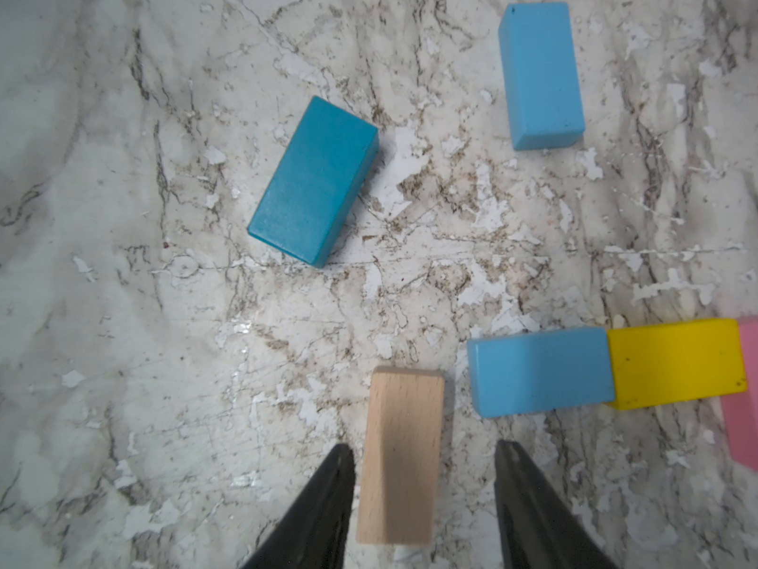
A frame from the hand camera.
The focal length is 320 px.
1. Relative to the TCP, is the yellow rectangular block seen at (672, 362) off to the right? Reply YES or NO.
YES.
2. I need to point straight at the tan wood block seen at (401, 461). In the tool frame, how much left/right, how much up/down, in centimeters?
Left by 0.7 cm, down by 2.5 cm.
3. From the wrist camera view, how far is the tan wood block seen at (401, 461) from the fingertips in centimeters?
Approx. 3.3 cm.
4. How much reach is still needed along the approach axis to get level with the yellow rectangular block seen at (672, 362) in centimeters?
Approx. 4.5 cm.
